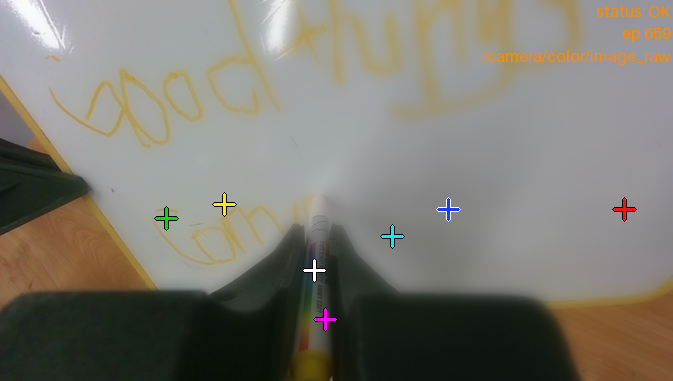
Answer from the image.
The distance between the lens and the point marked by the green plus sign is 22.7 cm.
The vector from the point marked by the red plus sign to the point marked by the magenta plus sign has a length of 17.6 cm.
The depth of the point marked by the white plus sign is 11.0 cm.
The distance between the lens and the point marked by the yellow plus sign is 21.4 cm.
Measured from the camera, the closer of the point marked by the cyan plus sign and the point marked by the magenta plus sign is the point marked by the magenta plus sign.
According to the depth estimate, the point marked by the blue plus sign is 19.1 cm from the camera.
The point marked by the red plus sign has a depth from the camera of 17.4 cm.
